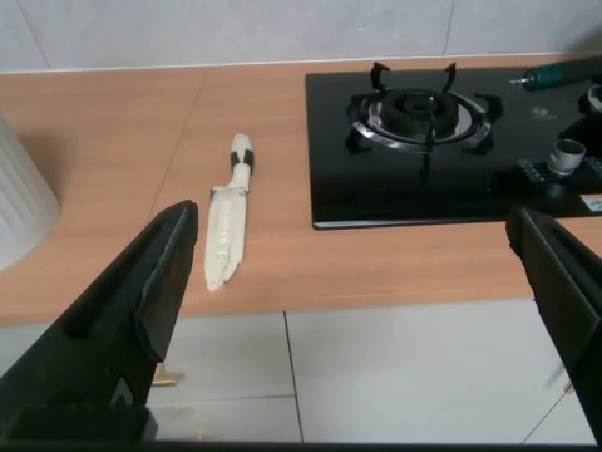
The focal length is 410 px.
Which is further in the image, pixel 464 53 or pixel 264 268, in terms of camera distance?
pixel 464 53

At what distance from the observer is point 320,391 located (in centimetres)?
54.9

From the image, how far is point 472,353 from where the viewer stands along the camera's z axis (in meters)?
0.47

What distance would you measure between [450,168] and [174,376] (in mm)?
424

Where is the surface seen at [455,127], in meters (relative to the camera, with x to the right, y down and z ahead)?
(0.219, -0.139, 0.566)

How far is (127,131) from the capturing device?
628 millimetres

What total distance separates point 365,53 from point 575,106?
385 millimetres

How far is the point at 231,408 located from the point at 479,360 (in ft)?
1.13

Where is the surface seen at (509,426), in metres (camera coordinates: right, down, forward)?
(0.371, 0.355, 0.701)

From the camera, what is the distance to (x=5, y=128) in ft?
1.40

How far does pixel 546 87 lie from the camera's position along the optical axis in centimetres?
49.7

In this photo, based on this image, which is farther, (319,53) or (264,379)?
(319,53)

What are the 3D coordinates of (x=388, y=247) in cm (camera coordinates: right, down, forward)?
(9.2, 2.3, 42.4)

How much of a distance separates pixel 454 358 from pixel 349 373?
129 mm

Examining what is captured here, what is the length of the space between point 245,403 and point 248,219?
0.911 ft

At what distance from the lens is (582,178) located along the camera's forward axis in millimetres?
480

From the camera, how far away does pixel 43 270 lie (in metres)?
0.43

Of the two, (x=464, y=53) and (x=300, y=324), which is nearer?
(x=300, y=324)

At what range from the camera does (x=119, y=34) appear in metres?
0.79

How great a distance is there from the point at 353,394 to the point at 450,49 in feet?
2.17

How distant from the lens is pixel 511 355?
47.9cm
